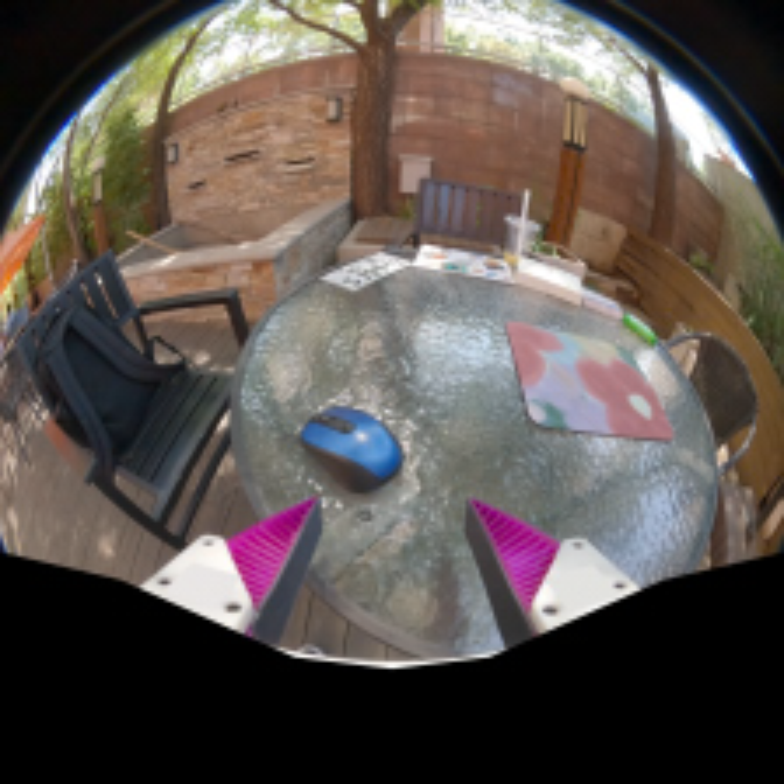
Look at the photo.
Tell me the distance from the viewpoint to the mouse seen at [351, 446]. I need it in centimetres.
That's 23.7cm.
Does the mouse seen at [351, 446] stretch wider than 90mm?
No.
